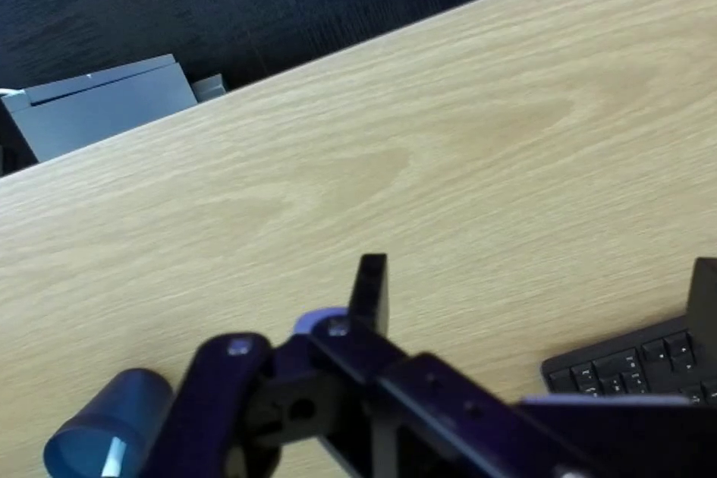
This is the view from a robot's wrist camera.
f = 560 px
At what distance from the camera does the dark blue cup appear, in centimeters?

It's 44.4 cm away.

